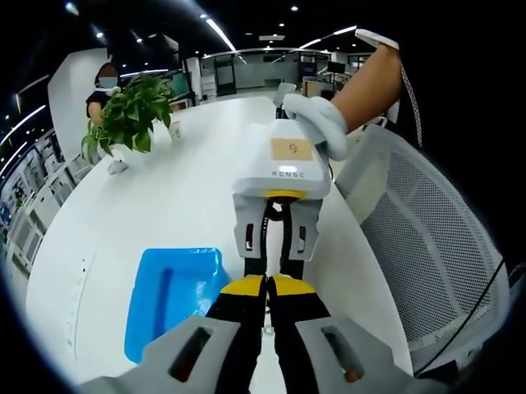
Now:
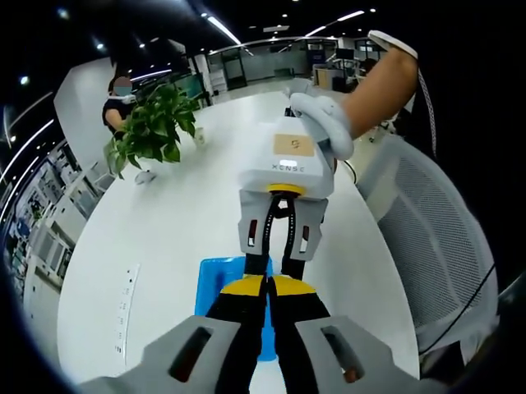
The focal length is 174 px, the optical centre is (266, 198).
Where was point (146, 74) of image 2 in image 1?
[139, 71]
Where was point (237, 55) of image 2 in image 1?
[230, 61]
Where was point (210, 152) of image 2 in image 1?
[185, 146]
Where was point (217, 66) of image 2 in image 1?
[209, 71]
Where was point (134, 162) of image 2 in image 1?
[107, 150]
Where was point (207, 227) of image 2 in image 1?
[165, 218]
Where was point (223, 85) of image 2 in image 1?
[212, 90]
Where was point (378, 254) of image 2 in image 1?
[361, 257]
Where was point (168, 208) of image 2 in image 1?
[132, 197]
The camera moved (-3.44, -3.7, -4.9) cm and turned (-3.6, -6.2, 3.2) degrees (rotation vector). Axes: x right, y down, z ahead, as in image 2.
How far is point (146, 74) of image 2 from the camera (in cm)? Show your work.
In image 1: (139, 71)
Lens distortion: too large to triangulate
Depth ≈ 336.7 cm
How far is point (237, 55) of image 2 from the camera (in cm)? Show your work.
In image 1: (230, 61)
Lens distortion: too large to triangulate
Depth ≈ 473.0 cm
